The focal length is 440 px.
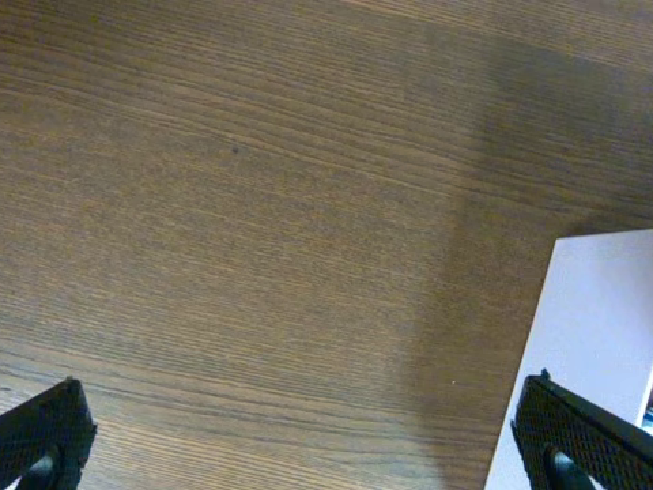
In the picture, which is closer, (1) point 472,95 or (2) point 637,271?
(2) point 637,271

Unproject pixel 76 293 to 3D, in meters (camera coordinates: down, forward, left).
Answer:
(0.028, 0.253, 0.147)

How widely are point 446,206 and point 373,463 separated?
15.9 centimetres

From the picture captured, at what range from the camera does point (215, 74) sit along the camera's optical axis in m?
0.27

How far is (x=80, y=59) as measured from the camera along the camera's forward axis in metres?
0.26

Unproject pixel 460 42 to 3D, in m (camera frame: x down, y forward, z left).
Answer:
(-0.126, 0.279, -0.084)

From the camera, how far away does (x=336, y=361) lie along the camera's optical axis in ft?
0.86

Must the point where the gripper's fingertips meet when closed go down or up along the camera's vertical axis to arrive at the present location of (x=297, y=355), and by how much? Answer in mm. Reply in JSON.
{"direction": "down", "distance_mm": 31}

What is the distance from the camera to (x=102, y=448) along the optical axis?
0.25m

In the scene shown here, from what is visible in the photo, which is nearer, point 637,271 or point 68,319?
point 637,271

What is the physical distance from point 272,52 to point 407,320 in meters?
0.18

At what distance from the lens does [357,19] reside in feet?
0.90

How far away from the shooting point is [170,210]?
0.852 feet

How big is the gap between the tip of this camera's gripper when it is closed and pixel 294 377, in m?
0.17

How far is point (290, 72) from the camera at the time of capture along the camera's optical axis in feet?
0.89

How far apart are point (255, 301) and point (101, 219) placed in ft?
0.34

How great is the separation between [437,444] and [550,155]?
0.619 ft

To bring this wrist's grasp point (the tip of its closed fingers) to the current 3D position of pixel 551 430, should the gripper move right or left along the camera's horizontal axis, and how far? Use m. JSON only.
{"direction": "right", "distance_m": 0.048}

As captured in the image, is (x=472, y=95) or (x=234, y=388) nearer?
(x=234, y=388)

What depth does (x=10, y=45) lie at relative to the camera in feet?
0.85

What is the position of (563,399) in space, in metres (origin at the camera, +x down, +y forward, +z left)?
(0.028, 0.082, -0.043)

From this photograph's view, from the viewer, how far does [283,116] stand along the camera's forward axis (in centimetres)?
26.8

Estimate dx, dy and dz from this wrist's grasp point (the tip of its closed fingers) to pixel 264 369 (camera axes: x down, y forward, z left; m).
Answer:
(0.039, 0.163, 0.031)

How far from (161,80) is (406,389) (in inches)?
9.35

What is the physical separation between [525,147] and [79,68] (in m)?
0.28
